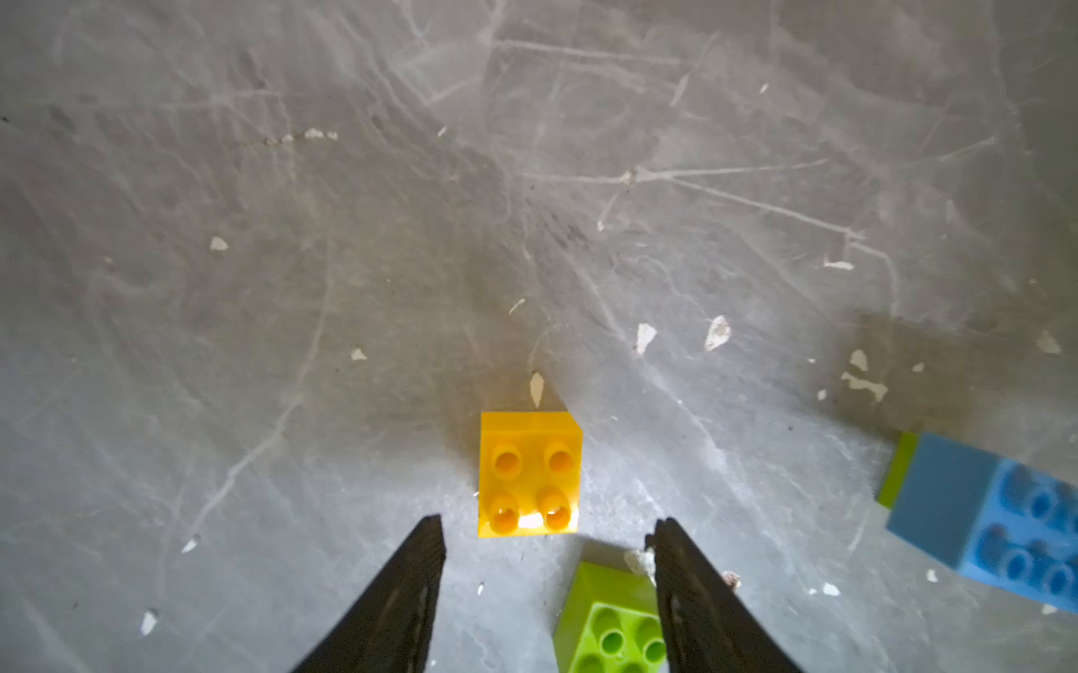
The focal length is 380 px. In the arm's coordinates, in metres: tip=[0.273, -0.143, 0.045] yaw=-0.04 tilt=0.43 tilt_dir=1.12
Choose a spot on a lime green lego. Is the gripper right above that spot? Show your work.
Lime green lego: at (907, 442)
Going straight down, the gripper lands at: (532, 503)
Error right in the picture ~ 0.165 m
Error up in the picture ~ -0.001 m
Picture right, in the arm's axes = (cos(yaw), sin(yaw)) = (cos(-0.04), sin(-0.04)) = (0.999, -0.040)
Picture up, in the arm's axes = (-sin(yaw), cos(yaw)) = (0.040, 0.999)
Move = error right * picture right + error up * picture up = 0.165 * (0.999, -0.040) + (-0.001) * (0.040, 0.999) = (0.165, -0.008) m
Target = tip + move = (0.273, -0.143) + (0.165, -0.008) = (0.438, -0.151) m
Length of the move = sqrt(0.165**2 + (-0.008)**2) = 0.165 m
Lined up (within 0.02 m)? 0.165 >= 0.02, so no
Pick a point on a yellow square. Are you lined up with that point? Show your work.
Yellow square: at (529, 442)
Going straight down, the gripper lands at: (532, 503)
Error right in the picture ~ -0.001 m
Error up in the picture ~ 0.016 m
Picture right, in the arm's axes = (cos(yaw), sin(yaw)) = (cos(-0.04), sin(-0.04)) = (0.999, -0.040)
Picture up, in the arm's axes = (-sin(yaw), cos(yaw)) = (0.040, 0.999)
Move = error right * picture right + error up * picture up = -0.001 * (0.999, -0.040) + 0.016 * (0.040, 0.999) = (0.000, 0.016) m
Target = tip + move = (0.273, -0.143) + (0.000, 0.016) = (0.273, -0.127) m
Length of the move = sqrt(0.000**2 + 0.016**2) = 0.016 m
Lined up (within 0.02 m)? 0.016 < 0.02, so yes
